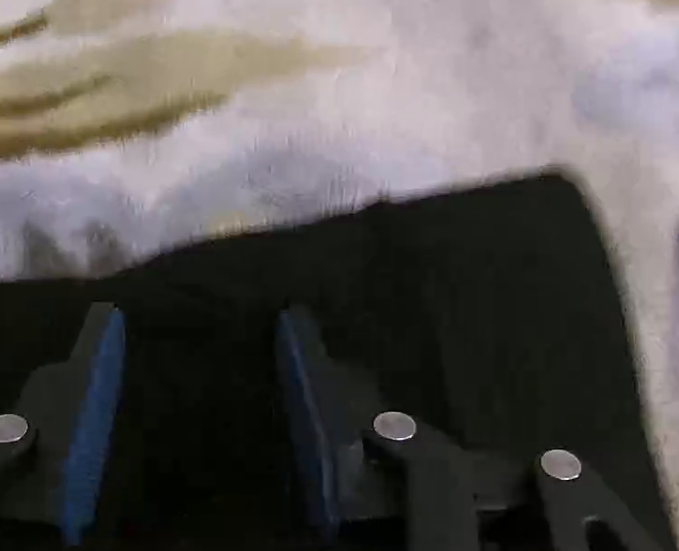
Please compare point (671, 285) and the blanket @ (385, 79) and say which is nearer to the camera. point (671, 285)
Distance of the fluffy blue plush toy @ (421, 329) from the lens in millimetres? not visible
please estimate depth for point (586, 401)
Measure in millimetres. 115 millimeters
